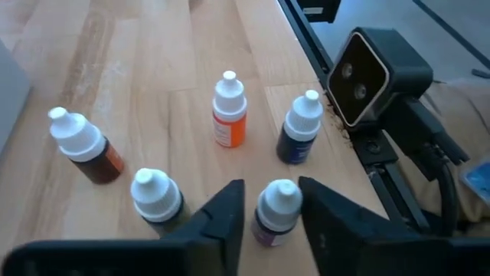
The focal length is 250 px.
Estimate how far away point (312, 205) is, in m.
0.089
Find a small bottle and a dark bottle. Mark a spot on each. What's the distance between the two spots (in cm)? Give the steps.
Small bottle: pixel (84, 145), depth ~ 10.9 cm
Dark bottle: pixel (302, 125), depth ~ 12.1 cm
Difference across the image ~ 9.9 cm
Depth difference = 12.1 - 10.9 = 1.2 cm
Straight-line distance = sqrt(difference across the image**2 + depth difference**2) = sqrt(9.9**2 + 1.2**2) = 10.0 cm
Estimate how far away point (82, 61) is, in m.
0.196
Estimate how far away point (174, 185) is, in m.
0.098
